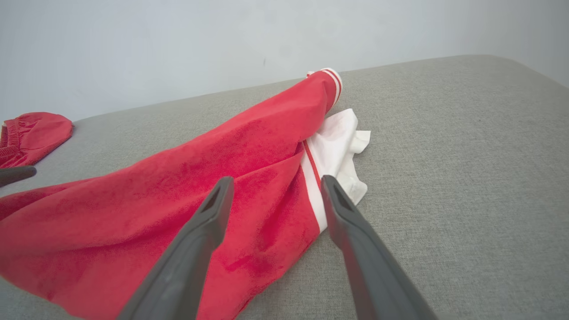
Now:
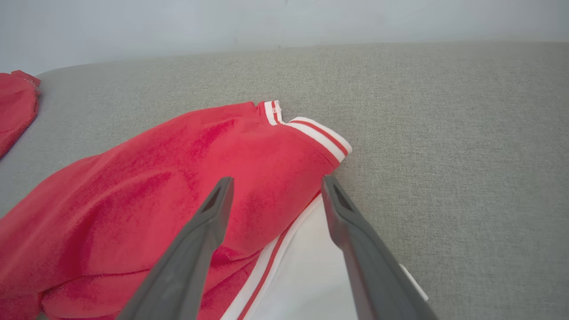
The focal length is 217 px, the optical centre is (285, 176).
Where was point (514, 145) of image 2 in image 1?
[413, 94]
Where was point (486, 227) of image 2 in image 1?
[400, 128]
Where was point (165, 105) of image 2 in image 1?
[178, 113]
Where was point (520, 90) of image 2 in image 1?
[416, 73]
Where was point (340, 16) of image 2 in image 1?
[302, 70]
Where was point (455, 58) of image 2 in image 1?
[373, 68]
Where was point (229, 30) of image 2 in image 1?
[225, 86]
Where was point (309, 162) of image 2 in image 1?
[277, 100]
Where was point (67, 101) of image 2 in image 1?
[98, 124]
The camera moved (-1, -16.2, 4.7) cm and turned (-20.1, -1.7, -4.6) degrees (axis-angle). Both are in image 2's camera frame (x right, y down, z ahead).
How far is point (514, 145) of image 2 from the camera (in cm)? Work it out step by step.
In image 1: (413, 94)
Lens distortion: too large to triangulate
Depth by eye ≈ 18.4 cm
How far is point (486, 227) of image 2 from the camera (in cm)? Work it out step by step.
In image 1: (400, 128)
Lens distortion: too large to triangulate
Depth by eye ≈ 15.9 cm
